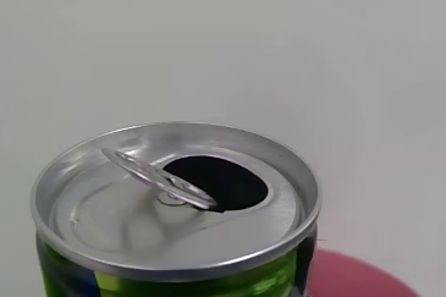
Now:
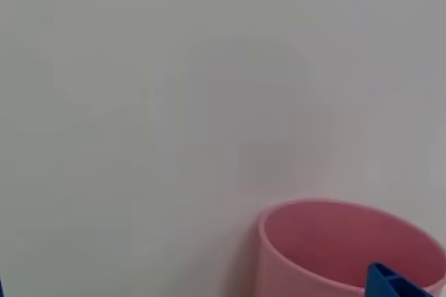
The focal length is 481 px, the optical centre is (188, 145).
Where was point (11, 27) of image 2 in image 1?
[73, 50]
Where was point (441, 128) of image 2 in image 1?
[432, 195]
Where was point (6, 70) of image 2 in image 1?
[62, 85]
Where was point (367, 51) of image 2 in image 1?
[369, 114]
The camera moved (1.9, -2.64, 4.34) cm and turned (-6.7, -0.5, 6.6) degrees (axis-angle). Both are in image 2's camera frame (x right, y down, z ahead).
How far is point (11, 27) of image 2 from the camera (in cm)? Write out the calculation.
In image 1: (73, 50)
Lens distortion: small
Corrected for the turn = (73, 50) rotated by (6.7, 0.5, -6.6) degrees = (60, 5)
Disparity in x = 60 - 11 = 49 px
Pixels from centre = 60 - 188 = -128 px
Depth = (focal length × move right - pixels from centre × move ahead) / disparity = (481 × 1.9 - (-128) × 4.34) / 49 = (913.9 - (-555.52)) / 49 = 1469.42 / 49 = 30.0 cm
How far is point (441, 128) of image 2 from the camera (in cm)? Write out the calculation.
In image 1: (432, 195)
Lens distortion: small
Corrected for the turn = (432, 195) rotated by (6.7, 0.5, -6.6) degrees = (438, 110)
Disparity in y = 110 - 128 = -18 px
Pixels from centre = 110 - 145 = -35 px
Depth = (focal length × move down - pixels from centre × move ahead) / disparity = (481 × (-2.64) - (-35) × 4.34) / (-18) = (-1269.84 - (-151.9)) / (-18) = -1117.94 / (-18) = 62.1 cm
